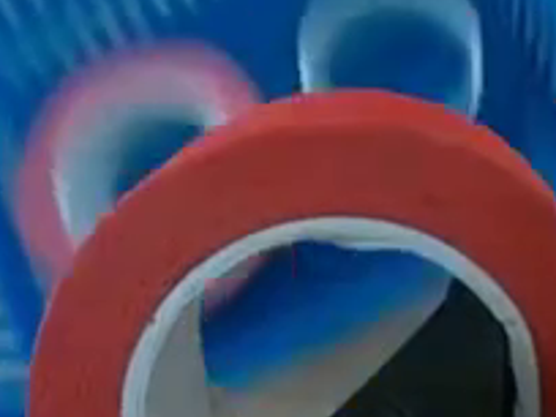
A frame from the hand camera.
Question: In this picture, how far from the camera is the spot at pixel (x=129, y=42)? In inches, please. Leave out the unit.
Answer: 10.3

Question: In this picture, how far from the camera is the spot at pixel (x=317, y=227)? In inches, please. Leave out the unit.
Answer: 3.4

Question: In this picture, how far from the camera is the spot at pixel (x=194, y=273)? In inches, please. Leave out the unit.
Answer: 3.5

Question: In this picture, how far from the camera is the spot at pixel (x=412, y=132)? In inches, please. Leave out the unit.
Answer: 3.3

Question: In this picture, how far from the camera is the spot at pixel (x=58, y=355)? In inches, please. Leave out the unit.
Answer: 3.7

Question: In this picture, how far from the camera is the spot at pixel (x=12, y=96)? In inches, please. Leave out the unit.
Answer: 10.3

